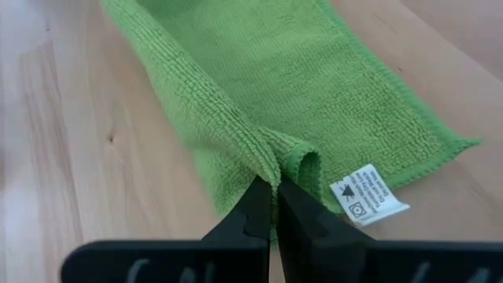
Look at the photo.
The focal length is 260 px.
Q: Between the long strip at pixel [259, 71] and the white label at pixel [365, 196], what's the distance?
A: 9.5cm
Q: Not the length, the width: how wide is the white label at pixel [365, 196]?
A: 2.2cm
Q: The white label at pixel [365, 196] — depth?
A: 11.4cm
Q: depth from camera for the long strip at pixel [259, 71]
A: 16.1cm
